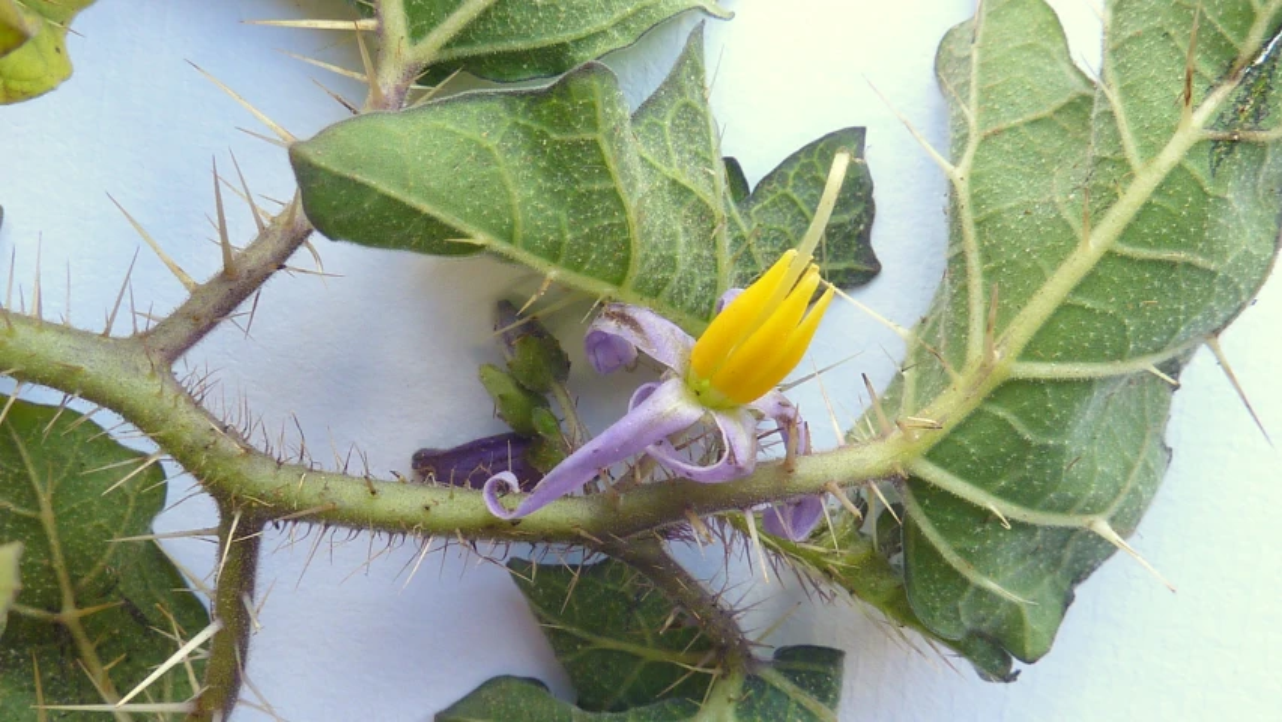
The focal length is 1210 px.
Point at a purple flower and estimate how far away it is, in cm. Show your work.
Pixel: (707, 381)
Endpoints: (499, 516), (848, 164)
Span in pixels = sqrt((848 - 499)**2 + (516 - 164)**2) = 496 px
Real span ~ 2.4 cm
Depth = focal length * real span / span in pixels = 1210 * 2.4 / 496 = 5.9 cm
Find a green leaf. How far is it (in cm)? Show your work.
Pixel: (579, 188)
Endpoints: (290, 157), (867, 215)
Span in pixels = sqrt((867 - 290)**2 + (215 - 157)**2) = 580 px
Real span ~ 3.0 cm
Depth = focal length * real span / span in pixels = 1210 * 3.0 / 580 = 6.3 cm
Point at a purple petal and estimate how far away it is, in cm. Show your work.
Pixel: (604, 448)
Endpoints: (490, 512), (689, 399)
Span in pixels = sqrt((689 - 490)**2 + (512 - 399)**2) = 229 px
Real span ~ 1.1 cm
Depth = focal length * real span / span in pixels = 1210 * 1.1 / 229 = 5.8 cm
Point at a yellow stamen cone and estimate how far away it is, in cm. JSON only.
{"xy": [765, 343], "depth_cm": 5.7}
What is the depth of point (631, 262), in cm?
6.4
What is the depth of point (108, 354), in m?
0.060
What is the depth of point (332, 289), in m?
0.078
